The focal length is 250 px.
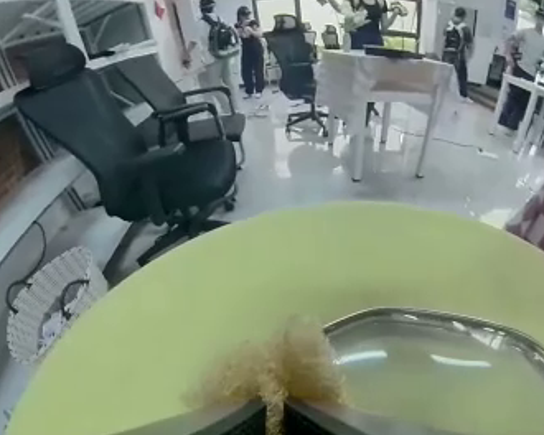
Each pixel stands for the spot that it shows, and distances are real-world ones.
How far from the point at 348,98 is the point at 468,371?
1641mm

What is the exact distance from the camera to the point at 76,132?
2.772ft

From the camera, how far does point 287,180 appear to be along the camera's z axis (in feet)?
6.311

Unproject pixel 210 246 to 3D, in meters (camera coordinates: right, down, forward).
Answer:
(-0.060, 0.027, 0.238)

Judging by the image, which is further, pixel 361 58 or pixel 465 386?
pixel 361 58

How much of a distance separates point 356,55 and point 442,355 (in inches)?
63.07

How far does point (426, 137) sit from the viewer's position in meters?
1.643

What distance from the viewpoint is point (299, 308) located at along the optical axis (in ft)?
0.568

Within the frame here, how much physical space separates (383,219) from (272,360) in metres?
0.196

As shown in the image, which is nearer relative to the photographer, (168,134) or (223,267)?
(223,267)

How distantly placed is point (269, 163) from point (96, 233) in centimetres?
142.9

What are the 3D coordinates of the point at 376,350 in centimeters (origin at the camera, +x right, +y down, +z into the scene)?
(6.9, 8.3, 13.7)

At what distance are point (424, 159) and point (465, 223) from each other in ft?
5.952

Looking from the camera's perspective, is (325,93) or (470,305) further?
(325,93)

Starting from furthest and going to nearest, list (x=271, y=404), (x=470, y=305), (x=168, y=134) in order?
(x=168, y=134)
(x=470, y=305)
(x=271, y=404)

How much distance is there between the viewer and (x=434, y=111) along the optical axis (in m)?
1.487

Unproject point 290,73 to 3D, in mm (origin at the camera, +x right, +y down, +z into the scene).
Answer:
(186, -1470, 2476)

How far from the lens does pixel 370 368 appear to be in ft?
0.422

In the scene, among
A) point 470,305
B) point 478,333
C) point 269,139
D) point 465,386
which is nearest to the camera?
point 465,386

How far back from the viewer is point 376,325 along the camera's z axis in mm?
149

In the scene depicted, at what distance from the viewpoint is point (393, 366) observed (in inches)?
5.01

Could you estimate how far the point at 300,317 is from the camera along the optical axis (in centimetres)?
16.7

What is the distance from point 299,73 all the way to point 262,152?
0.917m
